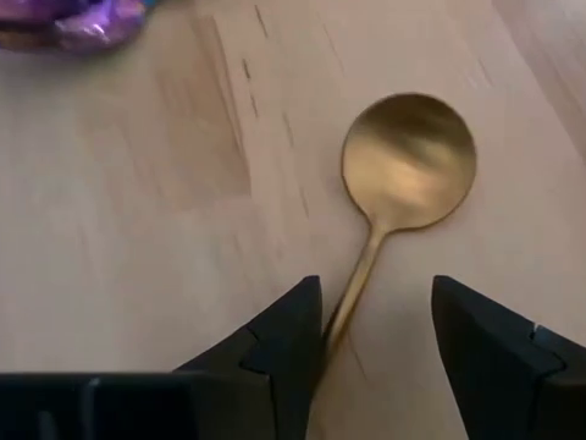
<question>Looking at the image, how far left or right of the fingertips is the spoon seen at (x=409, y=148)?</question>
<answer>Right: 11 millimeters</answer>
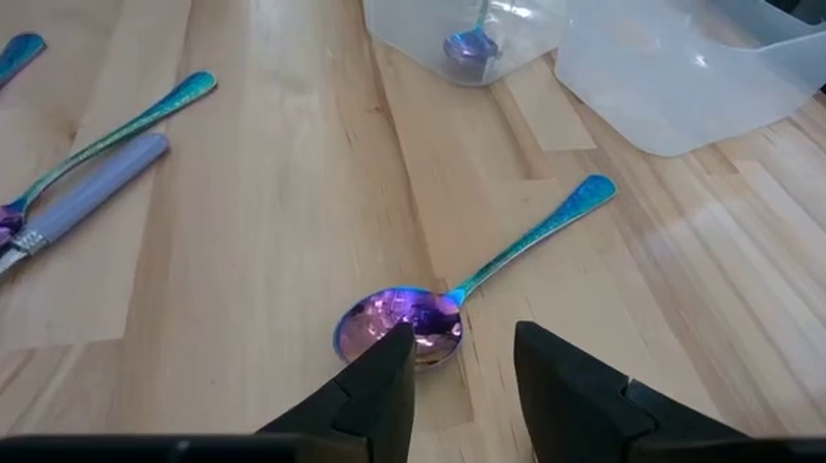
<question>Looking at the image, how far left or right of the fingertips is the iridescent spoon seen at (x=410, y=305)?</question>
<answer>Left: 18 millimeters</answer>
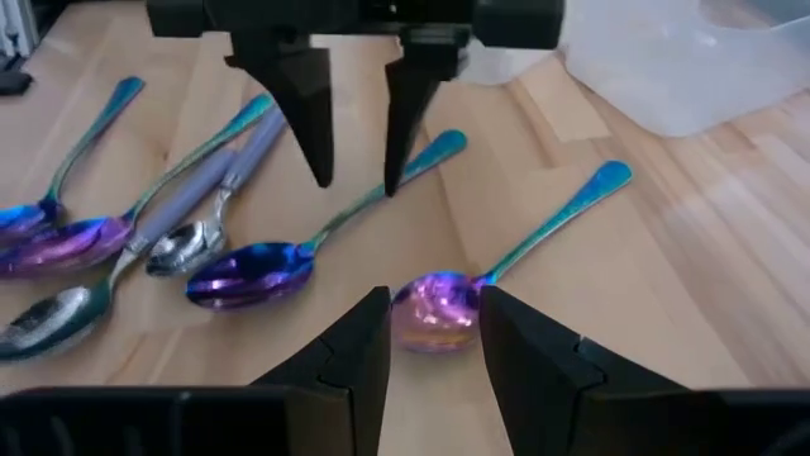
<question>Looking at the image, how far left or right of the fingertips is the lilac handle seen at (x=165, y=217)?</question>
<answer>Left: 156 millimeters</answer>
